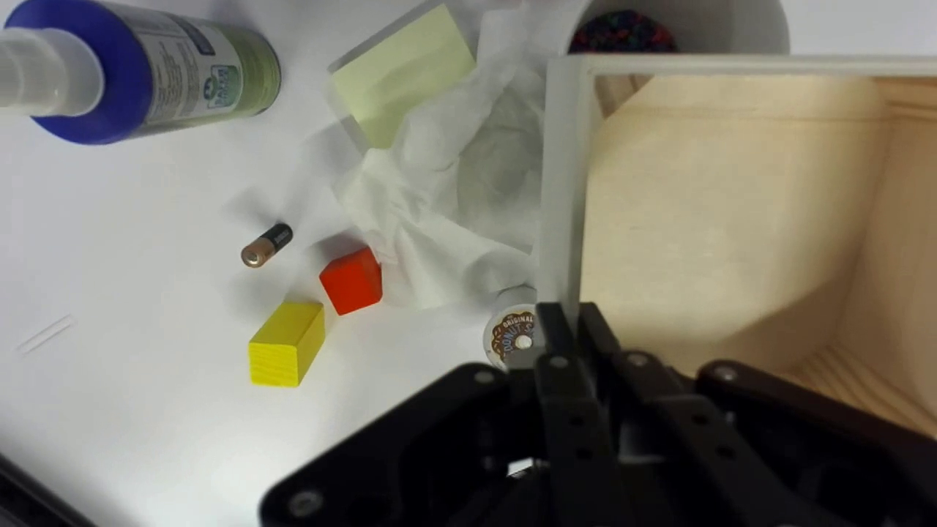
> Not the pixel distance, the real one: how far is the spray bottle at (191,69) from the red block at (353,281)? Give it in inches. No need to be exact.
~6 in.
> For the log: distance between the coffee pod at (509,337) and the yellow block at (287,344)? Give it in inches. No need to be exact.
~5 in.
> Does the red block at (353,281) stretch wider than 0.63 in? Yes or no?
Yes.
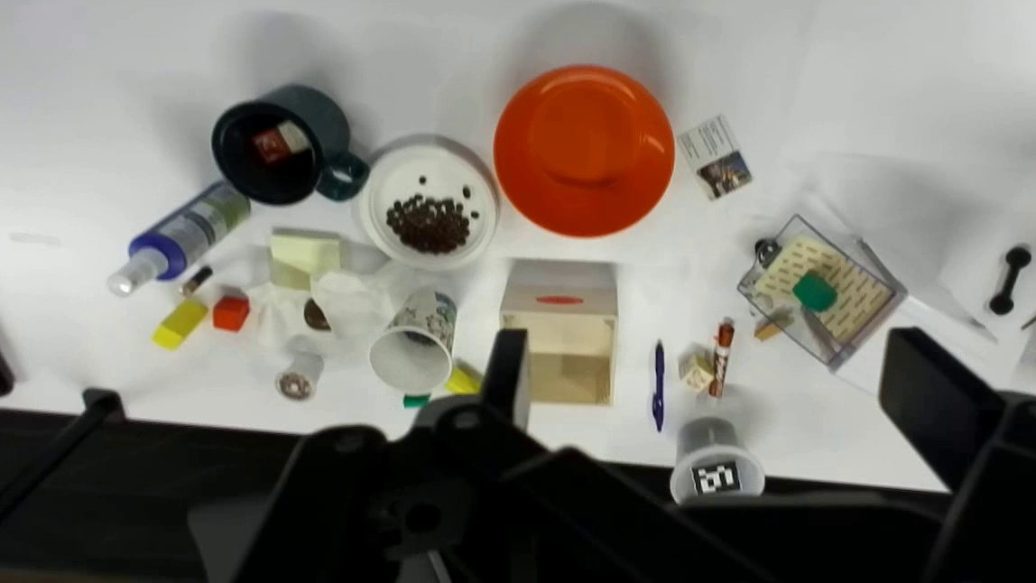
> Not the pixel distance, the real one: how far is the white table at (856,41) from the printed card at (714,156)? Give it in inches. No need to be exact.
~7 in.
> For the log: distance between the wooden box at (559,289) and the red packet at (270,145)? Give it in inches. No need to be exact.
~13 in.
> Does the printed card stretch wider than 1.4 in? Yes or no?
Yes.
